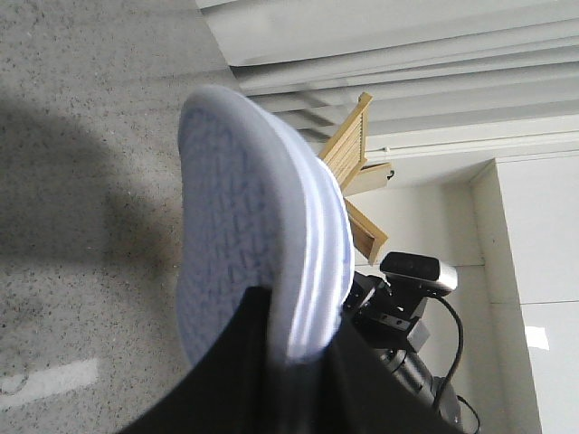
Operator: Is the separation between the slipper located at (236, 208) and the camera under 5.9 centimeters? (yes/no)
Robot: no
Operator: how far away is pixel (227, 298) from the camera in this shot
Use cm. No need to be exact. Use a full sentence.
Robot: Seen from the camera, pixel (227, 298) lies at a depth of 15 centimeters.
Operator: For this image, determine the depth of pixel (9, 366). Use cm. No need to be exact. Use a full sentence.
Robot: The depth of pixel (9, 366) is 26 centimeters.
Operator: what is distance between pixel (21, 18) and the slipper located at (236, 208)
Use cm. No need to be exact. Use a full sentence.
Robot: distance from pixel (21, 18) to the slipper located at (236, 208) is roughly 26 centimeters
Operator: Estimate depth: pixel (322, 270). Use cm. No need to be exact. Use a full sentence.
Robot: Along the camera's viewing axis, pixel (322, 270) is 10 centimeters out.
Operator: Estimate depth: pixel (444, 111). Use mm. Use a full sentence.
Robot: In this image, the depth of pixel (444, 111) is roughly 1173 millimeters.
